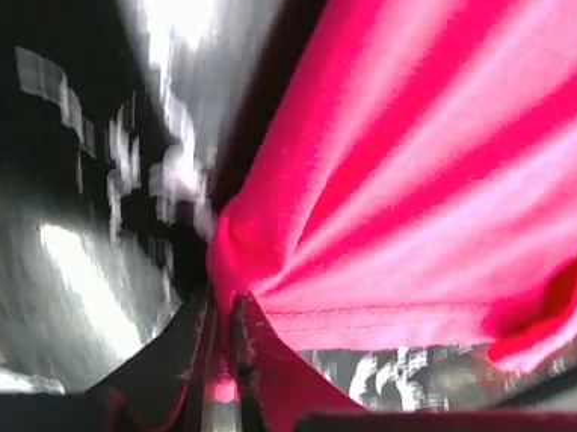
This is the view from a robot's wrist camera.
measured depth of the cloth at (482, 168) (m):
0.135
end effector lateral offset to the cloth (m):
0.060 right
